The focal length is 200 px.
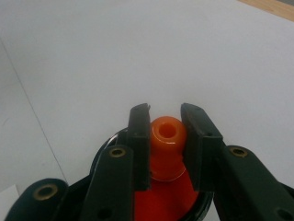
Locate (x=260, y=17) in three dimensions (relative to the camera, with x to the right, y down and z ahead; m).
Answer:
(0.140, -0.114, 0.245)

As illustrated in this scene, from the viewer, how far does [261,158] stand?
0.125 m

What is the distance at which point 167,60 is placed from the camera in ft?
0.632

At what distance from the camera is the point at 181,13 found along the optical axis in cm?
25.5

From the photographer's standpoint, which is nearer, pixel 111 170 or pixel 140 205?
pixel 111 170

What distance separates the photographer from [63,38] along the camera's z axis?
0.220m

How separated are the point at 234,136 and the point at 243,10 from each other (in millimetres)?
204

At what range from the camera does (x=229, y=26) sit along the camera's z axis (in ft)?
0.756

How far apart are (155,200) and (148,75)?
11.2cm

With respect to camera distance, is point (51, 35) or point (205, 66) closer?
point (205, 66)

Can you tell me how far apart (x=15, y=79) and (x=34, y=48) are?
0.049 meters

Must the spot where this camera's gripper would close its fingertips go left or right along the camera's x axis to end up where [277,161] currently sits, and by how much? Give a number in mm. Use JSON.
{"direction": "right", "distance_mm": 72}

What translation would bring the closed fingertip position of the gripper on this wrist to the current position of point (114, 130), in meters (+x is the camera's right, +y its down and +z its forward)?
(-0.032, 0.006, 0.029)

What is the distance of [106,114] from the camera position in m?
0.151

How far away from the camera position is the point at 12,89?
0.171m

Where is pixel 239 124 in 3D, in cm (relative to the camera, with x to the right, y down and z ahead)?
(6.6, 1.0, 14.2)

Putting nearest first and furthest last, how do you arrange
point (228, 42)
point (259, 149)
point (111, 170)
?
point (111, 170)
point (259, 149)
point (228, 42)

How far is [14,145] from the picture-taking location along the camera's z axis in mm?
135

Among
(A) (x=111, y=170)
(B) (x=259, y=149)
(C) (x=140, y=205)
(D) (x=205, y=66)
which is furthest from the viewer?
(D) (x=205, y=66)

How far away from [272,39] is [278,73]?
0.057m

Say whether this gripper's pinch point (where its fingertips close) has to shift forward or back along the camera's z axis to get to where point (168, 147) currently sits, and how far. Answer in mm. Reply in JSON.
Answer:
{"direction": "back", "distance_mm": 23}

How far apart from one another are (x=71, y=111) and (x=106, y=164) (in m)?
0.100

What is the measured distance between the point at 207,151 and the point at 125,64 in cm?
13.6

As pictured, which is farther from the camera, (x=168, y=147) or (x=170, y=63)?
(x=170, y=63)

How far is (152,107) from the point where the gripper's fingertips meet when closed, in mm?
44

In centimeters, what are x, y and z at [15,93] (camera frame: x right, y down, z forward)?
(-11.1, -1.4, 16.8)

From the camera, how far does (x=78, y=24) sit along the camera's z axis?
0.790 ft
